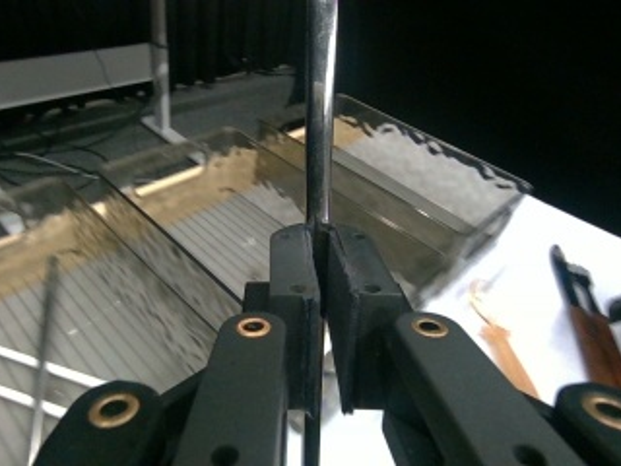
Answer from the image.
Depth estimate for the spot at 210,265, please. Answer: about 38.3 centimetres
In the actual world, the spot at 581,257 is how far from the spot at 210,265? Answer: about 41.1 centimetres
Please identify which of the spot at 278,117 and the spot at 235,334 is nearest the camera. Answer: the spot at 235,334
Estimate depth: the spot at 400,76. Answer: about 112.5 centimetres
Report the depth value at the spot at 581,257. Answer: about 49.4 centimetres
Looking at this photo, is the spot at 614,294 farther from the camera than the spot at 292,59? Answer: no
